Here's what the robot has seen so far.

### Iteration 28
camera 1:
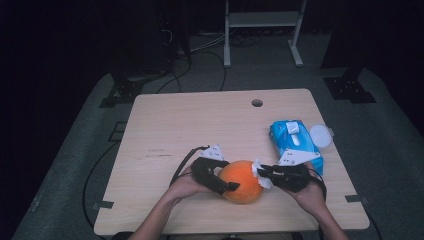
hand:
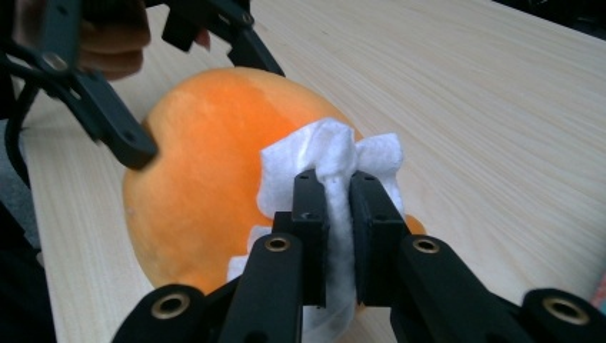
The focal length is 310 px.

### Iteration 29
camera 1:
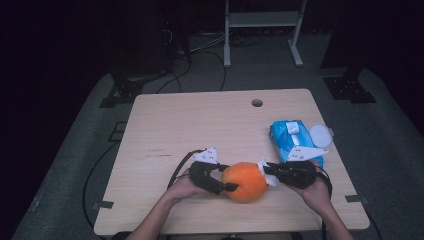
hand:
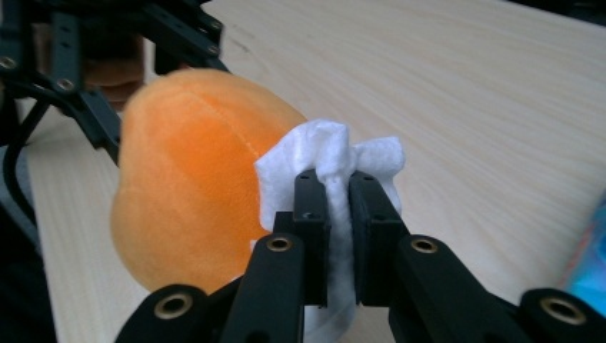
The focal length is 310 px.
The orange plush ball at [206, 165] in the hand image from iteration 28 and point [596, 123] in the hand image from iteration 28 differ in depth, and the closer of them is the orange plush ball at [206, 165] in the hand image from iteration 28.
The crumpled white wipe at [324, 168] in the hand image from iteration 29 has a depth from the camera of 0.096m.
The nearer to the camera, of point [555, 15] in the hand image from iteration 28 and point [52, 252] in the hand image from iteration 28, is point [52, 252] in the hand image from iteration 28.
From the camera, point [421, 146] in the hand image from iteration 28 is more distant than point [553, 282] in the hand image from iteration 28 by 0.077m.
